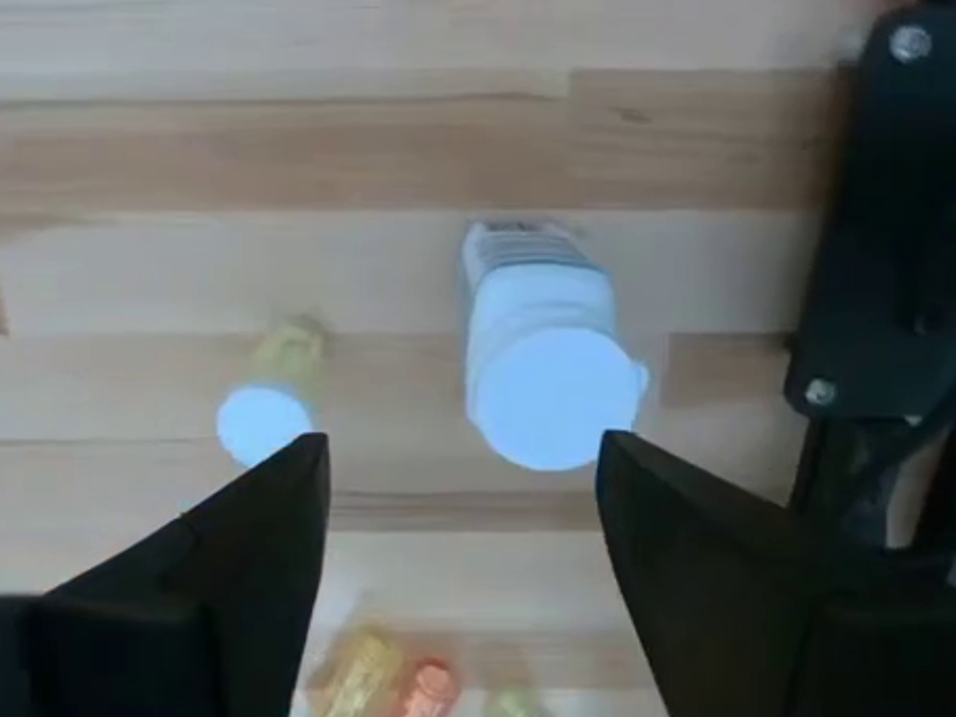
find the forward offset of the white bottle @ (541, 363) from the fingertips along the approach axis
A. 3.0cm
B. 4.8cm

B. 4.8cm

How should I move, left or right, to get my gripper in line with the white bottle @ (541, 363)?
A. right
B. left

A. right

